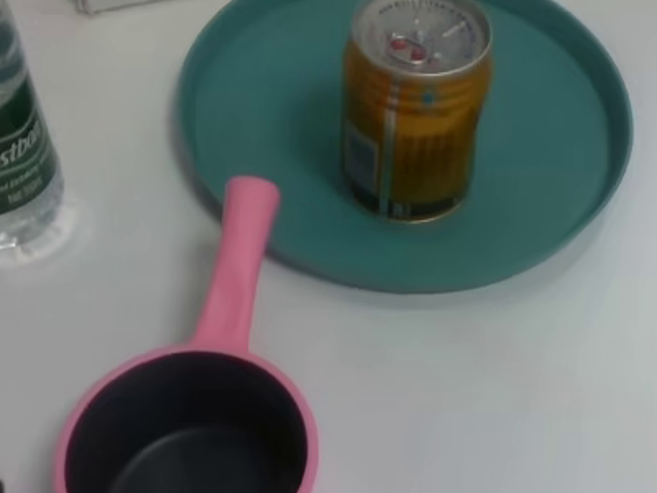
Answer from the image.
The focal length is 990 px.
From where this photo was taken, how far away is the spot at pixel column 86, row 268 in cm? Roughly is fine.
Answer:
45 cm.
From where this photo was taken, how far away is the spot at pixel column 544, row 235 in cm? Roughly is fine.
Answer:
47 cm.
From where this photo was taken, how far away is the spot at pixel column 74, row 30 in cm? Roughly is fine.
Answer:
55 cm.
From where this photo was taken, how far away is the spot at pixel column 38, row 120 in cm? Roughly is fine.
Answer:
43 cm.
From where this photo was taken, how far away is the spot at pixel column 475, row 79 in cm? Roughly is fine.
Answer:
41 cm.
